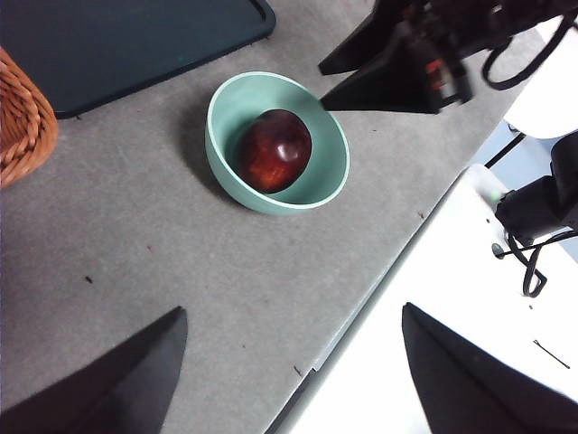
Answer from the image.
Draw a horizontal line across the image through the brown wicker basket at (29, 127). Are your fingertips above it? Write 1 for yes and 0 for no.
0.
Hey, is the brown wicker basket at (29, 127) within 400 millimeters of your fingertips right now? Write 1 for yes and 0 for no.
1
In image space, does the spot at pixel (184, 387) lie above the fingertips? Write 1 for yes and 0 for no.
0.
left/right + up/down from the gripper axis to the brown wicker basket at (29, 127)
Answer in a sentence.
Go 146 millimeters left and 39 millimeters up.
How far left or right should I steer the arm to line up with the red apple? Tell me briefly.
18 millimeters left, approximately.
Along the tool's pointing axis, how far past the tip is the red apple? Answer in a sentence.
The red apple is 205 millimeters ahead.
